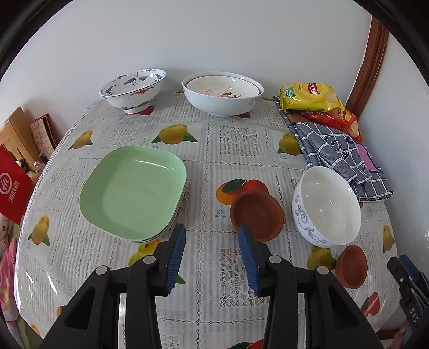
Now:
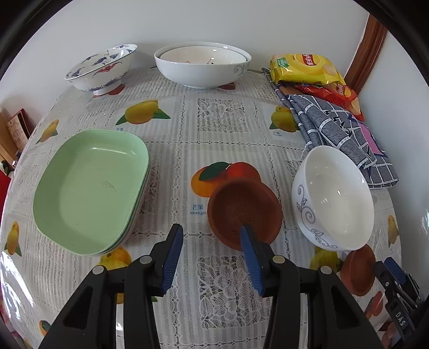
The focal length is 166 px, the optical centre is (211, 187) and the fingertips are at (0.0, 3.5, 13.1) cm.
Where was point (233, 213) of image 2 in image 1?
[247, 217]
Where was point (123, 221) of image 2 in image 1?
[165, 219]
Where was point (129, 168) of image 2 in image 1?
[168, 180]
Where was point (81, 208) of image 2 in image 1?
[125, 208]
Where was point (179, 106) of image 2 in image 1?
[204, 132]
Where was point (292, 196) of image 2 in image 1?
[292, 205]
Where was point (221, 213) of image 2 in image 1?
[238, 216]
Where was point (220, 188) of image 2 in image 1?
[238, 198]
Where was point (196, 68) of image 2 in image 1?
[218, 100]
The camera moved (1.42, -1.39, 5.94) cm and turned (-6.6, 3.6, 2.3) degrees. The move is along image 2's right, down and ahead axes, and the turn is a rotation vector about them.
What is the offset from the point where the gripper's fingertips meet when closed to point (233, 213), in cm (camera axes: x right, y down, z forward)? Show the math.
Same point in image 1: (247, 217)
Lens distortion: small
Corrected for the turn = (247, 217) rotated by (6.6, -3.6, -2.3) degrees = (237, 196)
Parallax in y = 196 - 213 = -17 px
Pixels from centre = 196 - 187 = 9 px
Depth = (focal length * move down - pixels from centre * move ahead) / parallax = (166 * (-1.39) - 9 * 5.94) / (-17) = (-230.74 - 53.46) / (-17) = -284.2 / (-17) = 16.7 cm
Right of the camera = (x - centre x) * depth / focal length = (233 - 211) * 16.7 / 166 = 2.2 cm
Down from the camera = (y - centre y) * depth / focal length = (213 - 187) * 16.7 / 166 = 2.6 cm
Offset = (right, down, depth) - fingertips = (2.2, 2.6, 16.7) - (0.0, 3.5, 13.1) = (2.2, -0.9, 3.6) cm
If I closed now, would that point be between the fingertips? no
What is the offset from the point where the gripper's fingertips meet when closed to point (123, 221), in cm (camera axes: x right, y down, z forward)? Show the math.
Same point in image 1: (165, 219)
Lens distortion: too large to triangulate
Estimated depth ≈ 14.7 cm
Right of the camera ≈ -8.9 cm
Down from the camera ≈ 3.5 cm
Offset = (right, down, depth) - fingertips = (-8.9, 3.5, 14.7) - (0.0, 3.5, 13.1) = (-8.9, 0.0, 1.6) cm
If I closed now, would that point be between the fingertips? no
